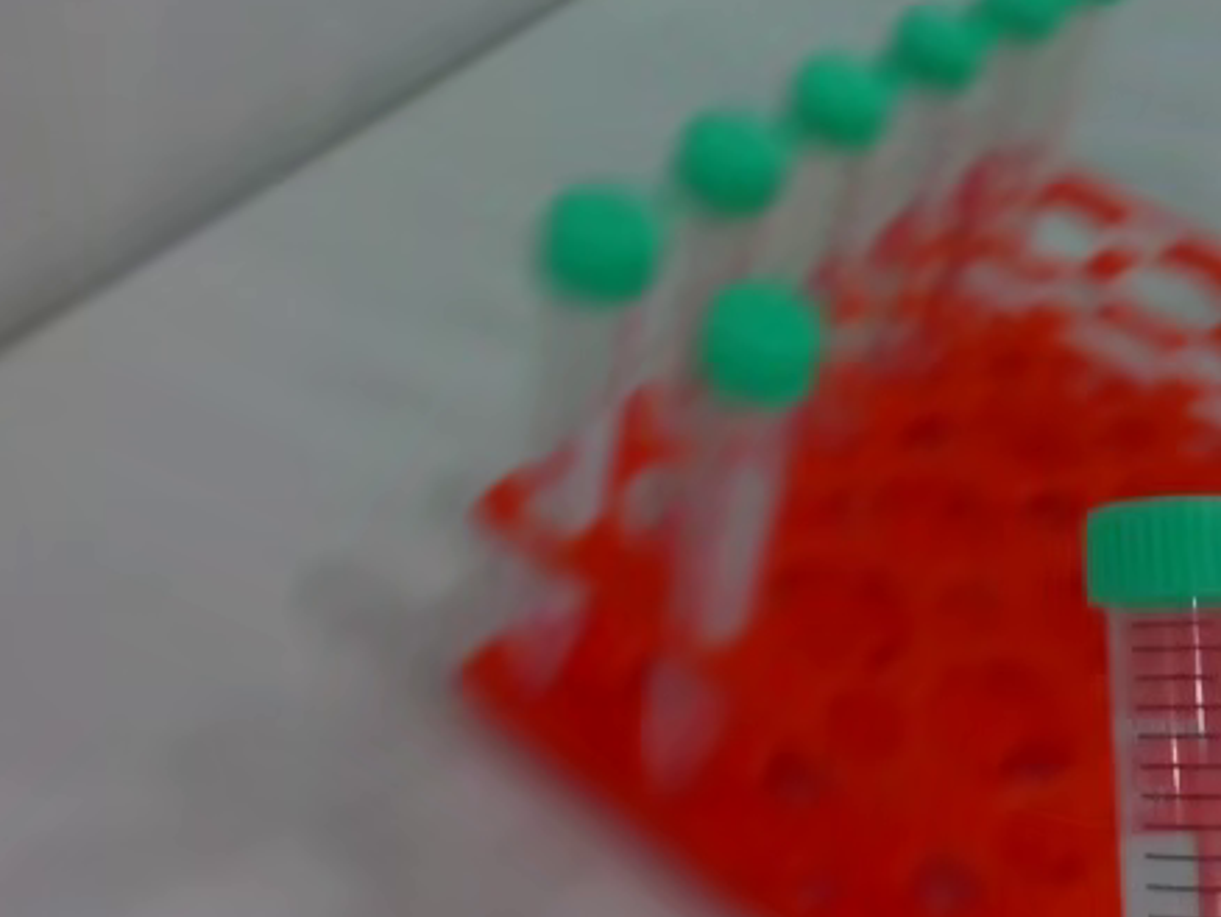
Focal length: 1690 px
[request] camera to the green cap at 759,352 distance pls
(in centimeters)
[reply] 26.3
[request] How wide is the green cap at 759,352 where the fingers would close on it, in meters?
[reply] 0.019
